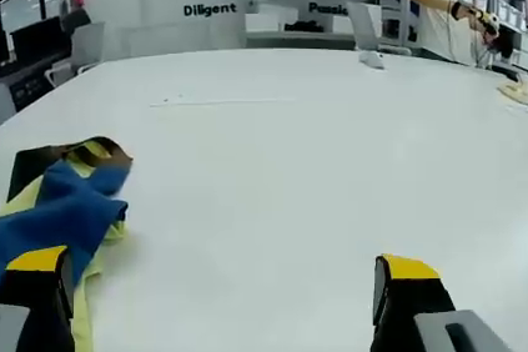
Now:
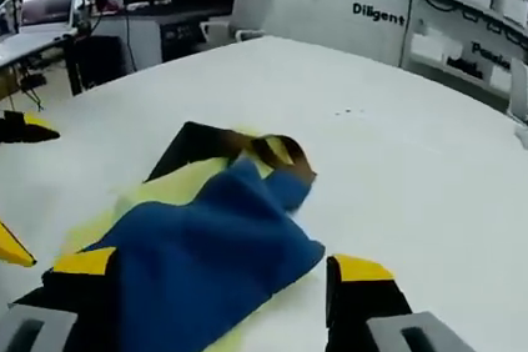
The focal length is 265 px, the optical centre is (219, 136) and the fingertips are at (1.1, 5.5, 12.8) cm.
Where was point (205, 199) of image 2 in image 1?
[37, 202]
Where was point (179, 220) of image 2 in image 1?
[13, 220]
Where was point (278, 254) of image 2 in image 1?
[83, 217]
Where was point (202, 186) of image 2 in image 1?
[37, 195]
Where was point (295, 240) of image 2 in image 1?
[95, 203]
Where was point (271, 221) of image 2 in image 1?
[71, 195]
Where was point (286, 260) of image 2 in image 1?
[90, 220]
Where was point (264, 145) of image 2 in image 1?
[84, 151]
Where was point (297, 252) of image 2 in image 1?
[98, 212]
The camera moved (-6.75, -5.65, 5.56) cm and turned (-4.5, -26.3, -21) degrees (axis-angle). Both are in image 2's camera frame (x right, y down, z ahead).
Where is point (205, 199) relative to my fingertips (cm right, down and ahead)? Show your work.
Same point in image 1: (37, 202)
Lens distortion: significant, but it mostly cancels in the depth
Without the rotation = (37, 202) rotated by (4.5, 26.3, 21) degrees = (174, 134)
Shift in y = 134 - 199 = -65 px
Pixels from centre = 134 - 136 = -2 px
Depth = (focal length · move down - pixels from centre · move ahead) / shift = (265 · (-5.65) - (-2) · 5.56) / (-65) = (-1497.25 - (-11.12)) / (-65) = -1486.13 / (-65) = 22.9 cm
Right of the camera = (x - centre x) · depth / focal length = (205 - 219) · 22.9 / 265 = -1.2 cm
Down from the camera = (y - centre y) · depth / focal length = (199 - 136) · 22.9 / 265 = 5.4 cm
Offset = (right, down, depth) - fingertips = (-1.2, 5.4, 22.9) - (1.1, 5.5, 12.8) = (-2.3, -0.1, 10.1) cm
If I closed now, would that point be between the fingertips? no
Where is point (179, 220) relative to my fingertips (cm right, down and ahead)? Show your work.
Same point in image 1: (13, 220)
Lens distortion: significant, but it mostly cancels in the depth
Without the rotation = (13, 220) rotated by (4.5, 26.3, 21) degrees = (155, 140)
Shift in y = 140 - 220 = -80 px
Pixels from centre = 140 - 136 = 4 px
Depth = (focal length · move down - pixels from centre · move ahead) / shift = (265 · (-5.65) - 4 · 5.56) / (-80) = (-1497.25 - 22.24) / (-80) = -1519.49 / (-80) = 19.0 cm
Right of the camera ≈ -3.0 cm
Down from the camera ≈ 6.3 cm
Offset = (right, down, depth) - fingertips = (-3.0, 6.3, 19.0) - (1.1, 5.5, 12.8) = (-4.1, 0.8, 6.2) cm
If I closed now, would that point be between the fingertips? no
